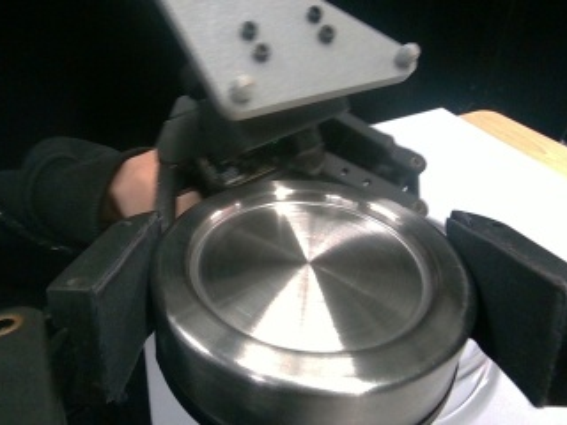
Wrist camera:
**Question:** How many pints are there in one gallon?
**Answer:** Eight pints

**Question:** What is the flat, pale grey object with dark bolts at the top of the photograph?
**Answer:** It is a metal plate that appears to be part of a mechanical device.

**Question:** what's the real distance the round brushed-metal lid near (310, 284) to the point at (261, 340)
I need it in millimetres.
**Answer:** Somewhere around 17 millimeters.

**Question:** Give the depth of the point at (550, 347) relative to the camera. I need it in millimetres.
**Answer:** Somewhere near 67 millimeters.

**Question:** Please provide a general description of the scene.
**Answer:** A round, shiny metallic object dominates the foreground, with dark pads on either side of it. Behind it are a mechanical assembly and part of a person's arm in a dark sleeve. A white surface extends to the right, and the background is very dark.

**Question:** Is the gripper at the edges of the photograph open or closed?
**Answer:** Open, with its fingers apart.

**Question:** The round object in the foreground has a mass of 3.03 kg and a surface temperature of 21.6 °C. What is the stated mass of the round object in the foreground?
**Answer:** 3.03 kg

